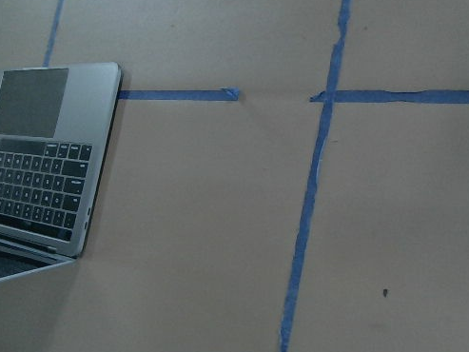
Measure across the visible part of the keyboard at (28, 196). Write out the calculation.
Physical size ≈ 10.5 cm
Endpoints: (24, 230), (36, 141)
Size in the image = √((36 − 24)² + (230 − 141)²) = 90 px
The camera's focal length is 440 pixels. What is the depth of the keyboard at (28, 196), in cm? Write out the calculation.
Depth = focal length × physical size / size in the image = 440 × 10.5 / 90 = 51.3 cm
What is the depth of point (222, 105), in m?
0.410
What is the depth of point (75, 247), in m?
0.454
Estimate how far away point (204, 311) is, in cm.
37.9
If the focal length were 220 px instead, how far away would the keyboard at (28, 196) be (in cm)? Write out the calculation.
Depth = focal length × physical size / size in the image = 220 × 10.5 / 90 = 25.7 cm
